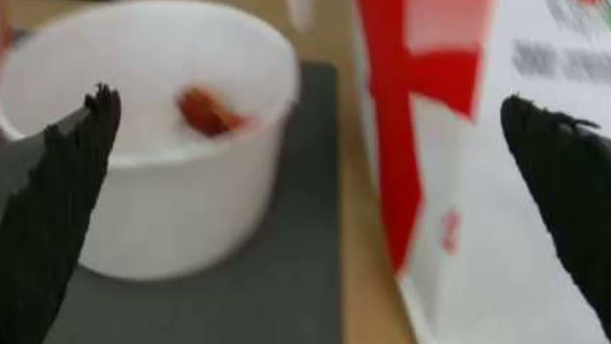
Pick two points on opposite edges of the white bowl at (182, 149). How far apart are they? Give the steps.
Physical size ≈ 22.8 cm
Opposite edges: (95, 7), (241, 243)
Apparent size = √((241 - 95)² + (243 - 7)²) = 278 px
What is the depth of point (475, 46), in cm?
25.1
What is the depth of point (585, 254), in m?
0.098
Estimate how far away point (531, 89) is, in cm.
24.9
